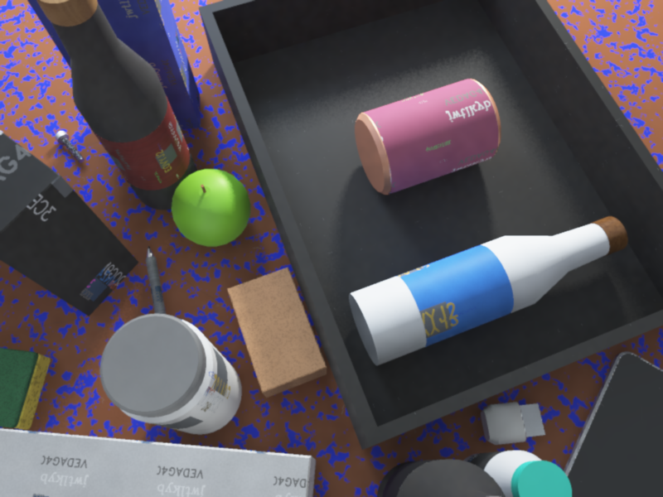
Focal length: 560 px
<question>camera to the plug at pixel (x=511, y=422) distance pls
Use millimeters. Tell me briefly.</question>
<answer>It's 432 mm away.</answer>
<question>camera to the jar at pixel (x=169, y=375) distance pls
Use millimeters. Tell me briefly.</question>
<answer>It's 309 mm away.</answer>
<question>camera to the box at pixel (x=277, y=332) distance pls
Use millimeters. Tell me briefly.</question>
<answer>It's 436 mm away.</answer>
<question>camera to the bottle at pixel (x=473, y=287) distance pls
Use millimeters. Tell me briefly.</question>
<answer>It's 425 mm away.</answer>
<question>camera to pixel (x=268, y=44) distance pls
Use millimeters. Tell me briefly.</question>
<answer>It's 564 mm away.</answer>
